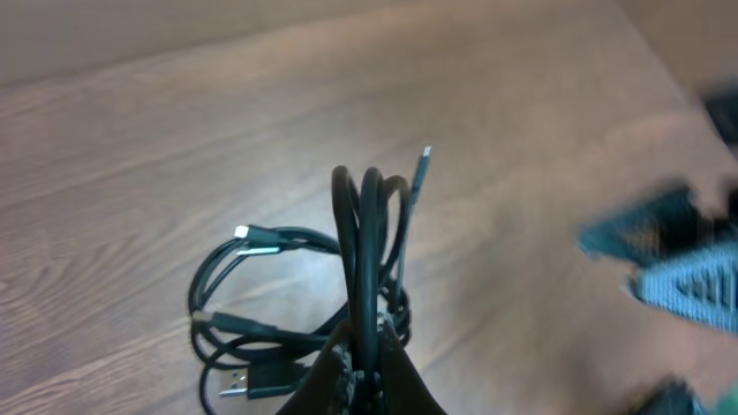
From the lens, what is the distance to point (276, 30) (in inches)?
23.57

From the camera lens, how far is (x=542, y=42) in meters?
0.716

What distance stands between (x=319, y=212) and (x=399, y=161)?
0.478ft

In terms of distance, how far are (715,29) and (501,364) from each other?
2.367ft

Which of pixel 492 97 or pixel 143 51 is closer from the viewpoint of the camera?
pixel 143 51

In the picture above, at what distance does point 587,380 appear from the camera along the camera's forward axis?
521 millimetres

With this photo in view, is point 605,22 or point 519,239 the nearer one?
point 519,239

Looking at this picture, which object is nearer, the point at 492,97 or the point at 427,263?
the point at 427,263

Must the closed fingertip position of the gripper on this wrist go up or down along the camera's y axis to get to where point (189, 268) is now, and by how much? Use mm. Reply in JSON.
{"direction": "down", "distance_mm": 40}

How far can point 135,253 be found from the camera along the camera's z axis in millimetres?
455

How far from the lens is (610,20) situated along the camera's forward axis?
30.74 inches

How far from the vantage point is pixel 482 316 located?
51.9cm

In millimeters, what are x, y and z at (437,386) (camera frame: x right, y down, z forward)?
(86, 228, 477)

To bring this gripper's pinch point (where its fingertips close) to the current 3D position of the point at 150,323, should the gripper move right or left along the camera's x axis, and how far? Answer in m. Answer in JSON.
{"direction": "left", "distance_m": 0.256}

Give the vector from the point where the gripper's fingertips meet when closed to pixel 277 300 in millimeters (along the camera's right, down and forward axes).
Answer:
(-116, 82, 376)

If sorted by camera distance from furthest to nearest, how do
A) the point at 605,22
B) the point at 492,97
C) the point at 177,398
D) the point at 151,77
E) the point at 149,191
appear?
1. the point at 605,22
2. the point at 492,97
3. the point at 151,77
4. the point at 149,191
5. the point at 177,398

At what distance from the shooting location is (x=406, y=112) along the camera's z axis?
59.9 cm

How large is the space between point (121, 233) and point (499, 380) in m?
0.520

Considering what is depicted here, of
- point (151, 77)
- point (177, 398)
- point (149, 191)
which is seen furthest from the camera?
point (151, 77)

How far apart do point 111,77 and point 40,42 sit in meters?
0.078

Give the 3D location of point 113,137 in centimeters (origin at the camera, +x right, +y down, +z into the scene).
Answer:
(-34.1, -9.4, 49.3)

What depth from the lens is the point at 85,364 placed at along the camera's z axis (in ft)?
1.342

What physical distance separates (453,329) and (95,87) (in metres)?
0.591

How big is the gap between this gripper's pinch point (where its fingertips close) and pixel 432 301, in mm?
435

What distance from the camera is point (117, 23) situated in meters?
0.480

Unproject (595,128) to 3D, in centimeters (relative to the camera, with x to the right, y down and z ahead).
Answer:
(40.7, -14.4, 67.3)

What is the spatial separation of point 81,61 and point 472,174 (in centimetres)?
57.8
